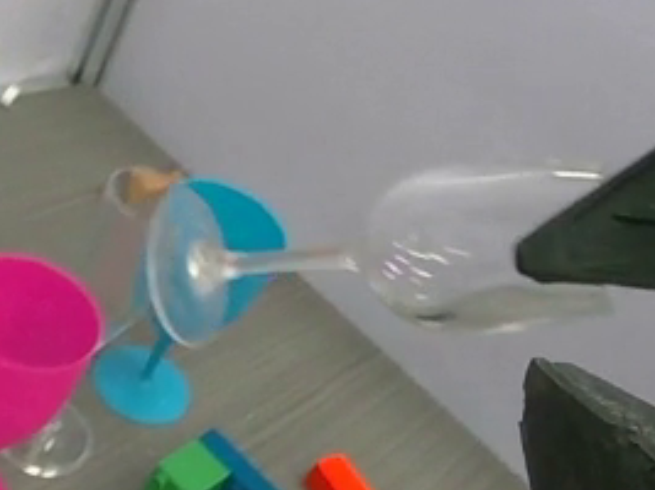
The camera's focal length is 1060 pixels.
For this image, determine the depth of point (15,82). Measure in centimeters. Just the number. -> 100.6
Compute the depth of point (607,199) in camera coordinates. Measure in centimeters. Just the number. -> 37.1
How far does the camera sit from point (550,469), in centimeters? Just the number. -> 13.7
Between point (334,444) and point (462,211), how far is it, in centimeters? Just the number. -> 45.4
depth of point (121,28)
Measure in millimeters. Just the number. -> 1060
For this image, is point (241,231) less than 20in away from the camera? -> No
